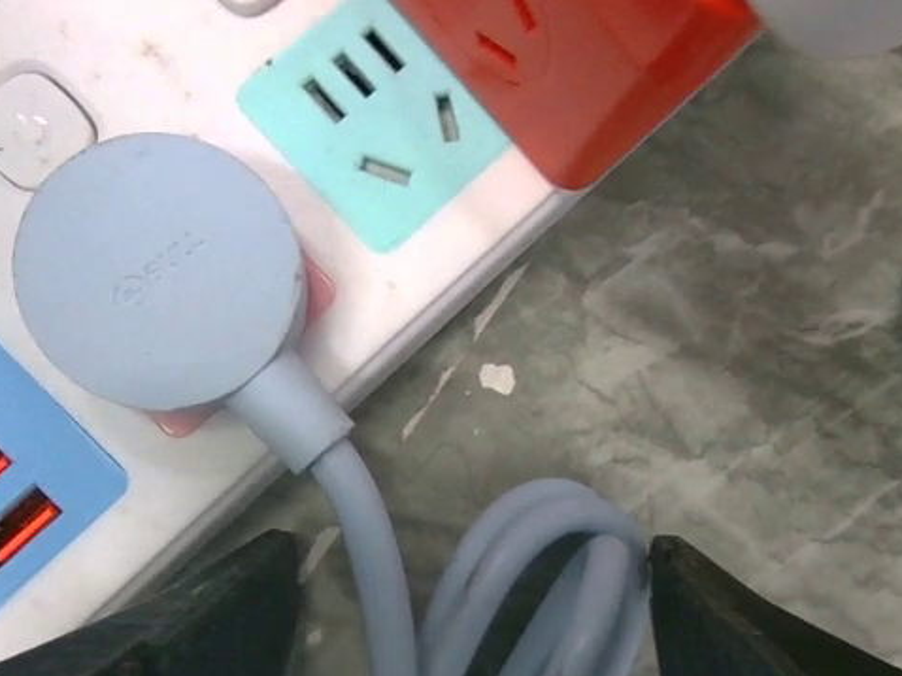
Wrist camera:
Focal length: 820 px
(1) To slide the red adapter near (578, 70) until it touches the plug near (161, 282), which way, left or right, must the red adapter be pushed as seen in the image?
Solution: Left.
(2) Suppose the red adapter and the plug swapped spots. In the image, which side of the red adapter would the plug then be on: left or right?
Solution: Right.
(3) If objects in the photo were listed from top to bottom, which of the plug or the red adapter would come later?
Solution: The plug.
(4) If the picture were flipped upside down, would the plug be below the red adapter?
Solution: No.
